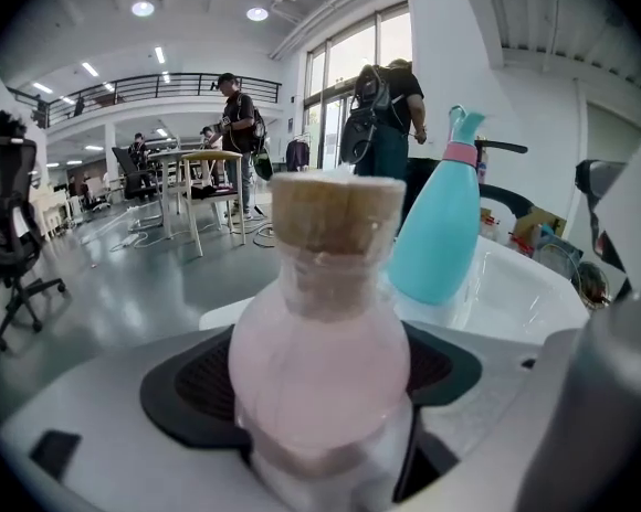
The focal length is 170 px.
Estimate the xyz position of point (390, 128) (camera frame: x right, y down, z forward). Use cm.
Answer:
(50.9, -91.0, 95.1)

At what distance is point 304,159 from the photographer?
4.299 m

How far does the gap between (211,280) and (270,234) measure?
71.4cm

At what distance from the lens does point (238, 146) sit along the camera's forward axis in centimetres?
130.3

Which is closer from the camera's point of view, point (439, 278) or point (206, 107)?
point (439, 278)

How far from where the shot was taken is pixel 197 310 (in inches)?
25.36

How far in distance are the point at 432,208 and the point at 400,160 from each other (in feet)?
4.044

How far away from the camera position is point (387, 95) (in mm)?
838

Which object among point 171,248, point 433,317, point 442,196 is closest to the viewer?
point 442,196

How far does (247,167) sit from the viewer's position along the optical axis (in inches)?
57.08

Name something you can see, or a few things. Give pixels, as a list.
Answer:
- bottle (322,341)

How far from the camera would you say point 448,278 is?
0.436ft

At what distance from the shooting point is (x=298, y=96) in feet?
12.255

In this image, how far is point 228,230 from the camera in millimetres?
1457

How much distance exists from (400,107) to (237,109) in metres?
1.424

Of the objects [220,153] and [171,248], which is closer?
[220,153]

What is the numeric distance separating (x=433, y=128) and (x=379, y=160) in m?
1.782

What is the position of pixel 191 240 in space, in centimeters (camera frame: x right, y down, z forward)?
(-110.1, -12.3, 121.2)
